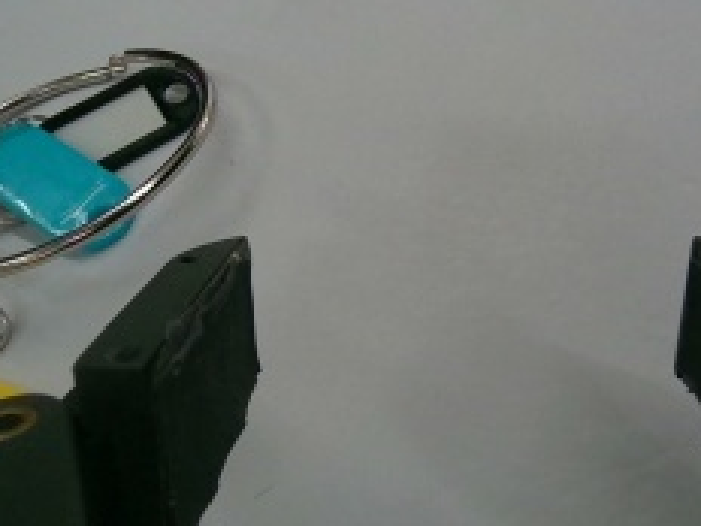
Measured from the camera, the spot at pixel (466,415) is 13 centimeters away.
The actual distance between the spot at pixel (19,355) and the spot at pixel (119,43) is close to 11 centimeters.
The estimated depth of the spot at pixel (19,355) from the camera is 16 centimeters.
